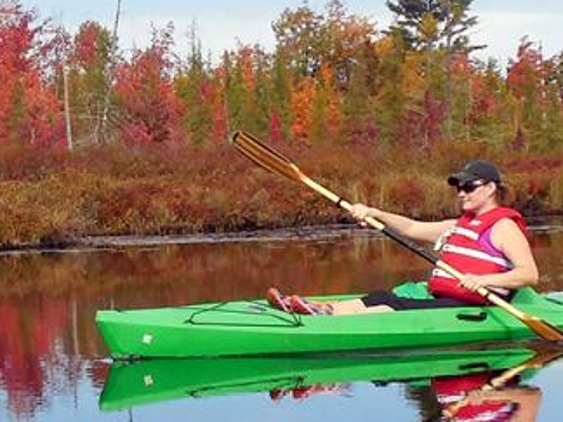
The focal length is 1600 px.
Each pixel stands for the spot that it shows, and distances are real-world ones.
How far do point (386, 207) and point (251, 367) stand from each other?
55.9 ft

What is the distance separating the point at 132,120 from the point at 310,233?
27.2 metres

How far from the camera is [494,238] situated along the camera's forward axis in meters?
11.5

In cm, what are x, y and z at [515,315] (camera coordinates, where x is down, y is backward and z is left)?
(74, -1138, -167)

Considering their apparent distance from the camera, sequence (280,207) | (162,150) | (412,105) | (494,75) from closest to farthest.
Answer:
(280,207) → (162,150) → (412,105) → (494,75)

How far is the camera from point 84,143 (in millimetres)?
44046

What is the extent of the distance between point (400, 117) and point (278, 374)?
1779 inches

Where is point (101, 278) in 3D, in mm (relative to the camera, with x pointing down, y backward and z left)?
(787, -18653, 2089)

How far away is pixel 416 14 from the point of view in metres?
78.6

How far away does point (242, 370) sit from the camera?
36.4ft

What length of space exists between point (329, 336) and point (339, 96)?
5287 cm

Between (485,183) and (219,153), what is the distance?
21.6 meters

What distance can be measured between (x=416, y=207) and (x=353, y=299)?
16.1 metres

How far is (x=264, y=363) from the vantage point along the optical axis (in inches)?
446

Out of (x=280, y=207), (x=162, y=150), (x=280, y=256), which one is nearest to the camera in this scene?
(x=280, y=256)

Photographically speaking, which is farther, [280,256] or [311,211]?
[311,211]

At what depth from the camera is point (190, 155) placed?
106 ft

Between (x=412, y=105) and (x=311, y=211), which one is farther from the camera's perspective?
(x=412, y=105)

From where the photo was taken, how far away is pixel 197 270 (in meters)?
19.5

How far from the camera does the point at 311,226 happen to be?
28088mm

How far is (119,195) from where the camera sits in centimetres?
2743

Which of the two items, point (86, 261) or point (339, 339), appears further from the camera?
point (86, 261)

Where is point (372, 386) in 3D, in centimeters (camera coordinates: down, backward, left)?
(112, -1020, -58)
